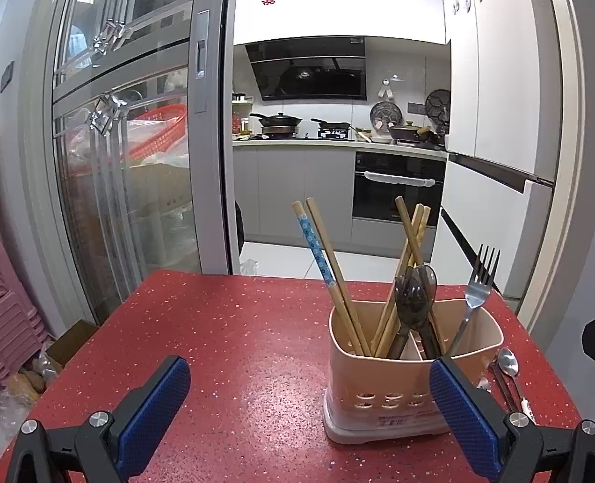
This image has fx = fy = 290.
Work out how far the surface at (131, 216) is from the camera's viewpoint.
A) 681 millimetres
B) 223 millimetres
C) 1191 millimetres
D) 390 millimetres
A) 681 millimetres
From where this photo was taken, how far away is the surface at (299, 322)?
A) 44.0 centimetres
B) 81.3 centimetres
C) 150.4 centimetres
A) 44.0 centimetres
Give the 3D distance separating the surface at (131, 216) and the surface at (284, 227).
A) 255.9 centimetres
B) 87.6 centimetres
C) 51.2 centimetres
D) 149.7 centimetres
D) 149.7 centimetres
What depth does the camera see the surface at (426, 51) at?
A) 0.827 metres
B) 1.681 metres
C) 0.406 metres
B) 1.681 metres
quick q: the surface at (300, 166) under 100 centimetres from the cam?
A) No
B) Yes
A) No
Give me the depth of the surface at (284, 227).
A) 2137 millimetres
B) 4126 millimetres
A) 2137 millimetres
